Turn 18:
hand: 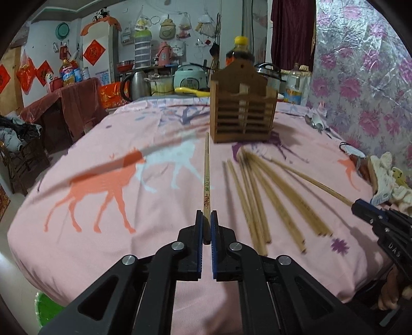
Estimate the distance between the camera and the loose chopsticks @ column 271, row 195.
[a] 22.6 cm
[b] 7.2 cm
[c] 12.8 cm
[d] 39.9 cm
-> [a] 22.6 cm
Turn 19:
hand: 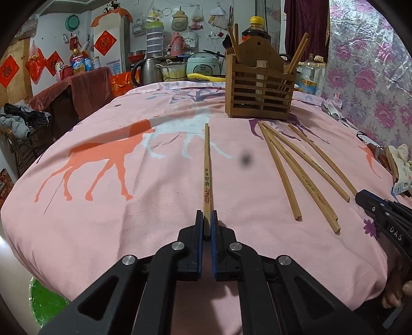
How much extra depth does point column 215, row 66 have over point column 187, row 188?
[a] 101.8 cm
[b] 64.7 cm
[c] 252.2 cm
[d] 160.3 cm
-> [b] 64.7 cm
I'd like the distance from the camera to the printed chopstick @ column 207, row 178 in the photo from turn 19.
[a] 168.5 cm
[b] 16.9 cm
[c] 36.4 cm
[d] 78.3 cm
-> [b] 16.9 cm
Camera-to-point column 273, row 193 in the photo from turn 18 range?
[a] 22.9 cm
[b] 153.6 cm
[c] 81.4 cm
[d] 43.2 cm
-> [a] 22.9 cm
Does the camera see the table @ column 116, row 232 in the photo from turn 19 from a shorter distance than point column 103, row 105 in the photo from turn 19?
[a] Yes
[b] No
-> [a] Yes
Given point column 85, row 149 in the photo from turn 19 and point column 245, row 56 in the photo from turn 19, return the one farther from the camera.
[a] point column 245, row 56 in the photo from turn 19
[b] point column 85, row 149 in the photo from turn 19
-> [a] point column 245, row 56 in the photo from turn 19
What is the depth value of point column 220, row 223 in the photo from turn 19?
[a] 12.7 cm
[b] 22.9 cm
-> [a] 12.7 cm
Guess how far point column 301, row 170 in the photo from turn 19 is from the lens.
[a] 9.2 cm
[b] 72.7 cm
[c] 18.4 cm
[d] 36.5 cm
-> [c] 18.4 cm
